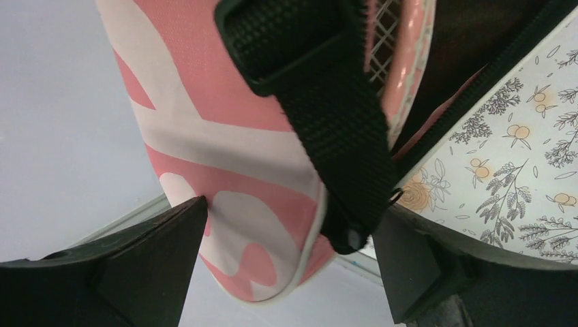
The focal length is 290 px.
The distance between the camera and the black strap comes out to 6.6 centimeters.
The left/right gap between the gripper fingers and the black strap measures 0.3 centimeters right.
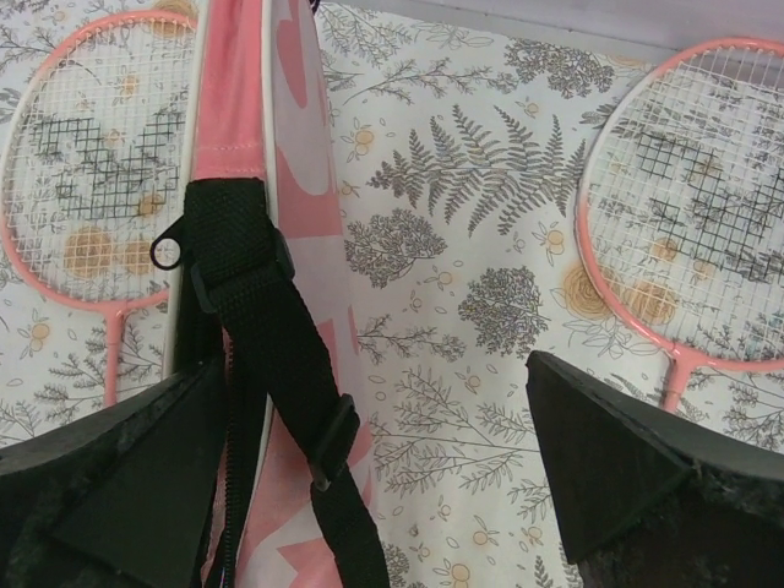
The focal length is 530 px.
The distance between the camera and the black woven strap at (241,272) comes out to 12.7 centimeters.
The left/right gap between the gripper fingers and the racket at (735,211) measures 24.2 centimeters right.
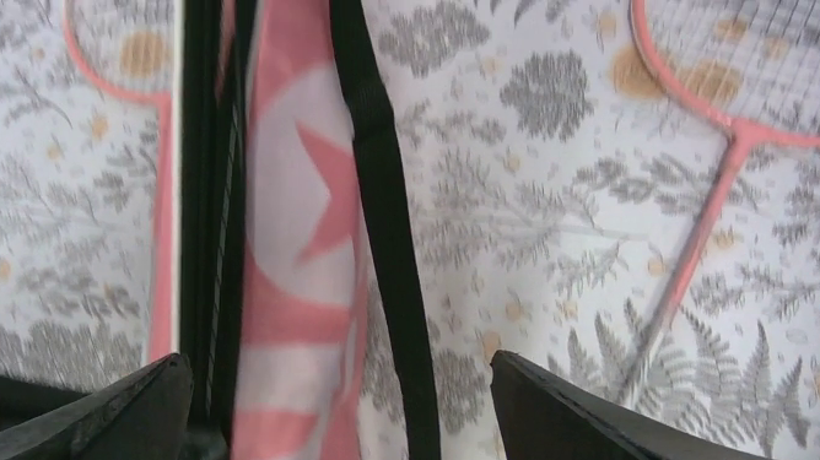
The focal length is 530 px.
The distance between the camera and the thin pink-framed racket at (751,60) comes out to 32.7 centimeters.
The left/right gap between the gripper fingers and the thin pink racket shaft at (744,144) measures 23.8 centimeters right.
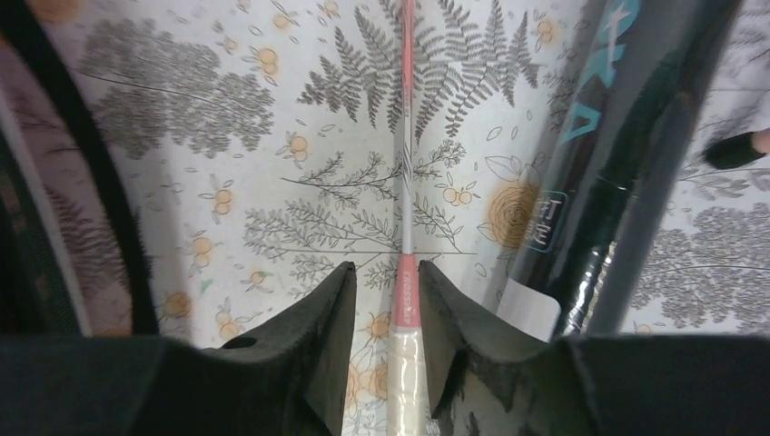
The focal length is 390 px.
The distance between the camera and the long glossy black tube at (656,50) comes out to 19.8 centimeters.
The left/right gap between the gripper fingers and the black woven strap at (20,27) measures 23.8 centimeters left.
